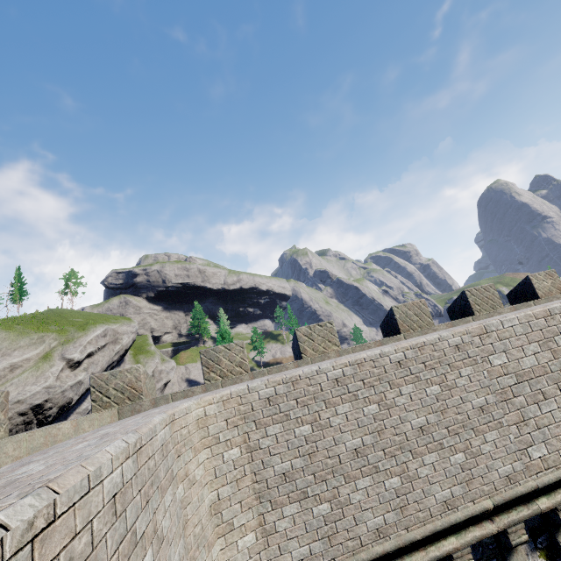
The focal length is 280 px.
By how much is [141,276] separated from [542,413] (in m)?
83.9

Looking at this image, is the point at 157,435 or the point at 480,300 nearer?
the point at 157,435

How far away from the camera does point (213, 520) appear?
3510 mm

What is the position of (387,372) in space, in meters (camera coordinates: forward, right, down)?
(4.61, 1.76, 1.52)

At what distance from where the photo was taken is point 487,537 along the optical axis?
15.0 feet

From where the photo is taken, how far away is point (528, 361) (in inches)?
198

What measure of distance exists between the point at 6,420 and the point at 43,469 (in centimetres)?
687

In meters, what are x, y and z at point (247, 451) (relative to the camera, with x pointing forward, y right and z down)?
(3.99, -0.47, 2.44)

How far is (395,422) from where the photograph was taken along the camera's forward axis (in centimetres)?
439

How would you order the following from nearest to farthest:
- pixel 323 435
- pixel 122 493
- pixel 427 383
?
pixel 122 493 → pixel 323 435 → pixel 427 383

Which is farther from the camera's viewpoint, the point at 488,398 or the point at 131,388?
the point at 131,388

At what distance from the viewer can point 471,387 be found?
4.75 m

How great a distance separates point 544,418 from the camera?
477 centimetres

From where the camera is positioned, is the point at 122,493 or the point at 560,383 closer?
the point at 122,493

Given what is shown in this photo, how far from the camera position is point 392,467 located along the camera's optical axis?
4.20m

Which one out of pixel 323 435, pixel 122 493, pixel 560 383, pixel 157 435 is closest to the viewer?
pixel 122 493

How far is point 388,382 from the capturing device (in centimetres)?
456

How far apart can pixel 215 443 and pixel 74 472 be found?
2.75m

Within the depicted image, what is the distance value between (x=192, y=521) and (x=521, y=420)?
5.28 meters

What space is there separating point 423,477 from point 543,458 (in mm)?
2147

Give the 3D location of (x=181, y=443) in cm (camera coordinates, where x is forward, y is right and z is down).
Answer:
(328, -116, 190)

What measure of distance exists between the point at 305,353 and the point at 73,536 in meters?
7.87

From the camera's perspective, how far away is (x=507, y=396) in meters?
4.79
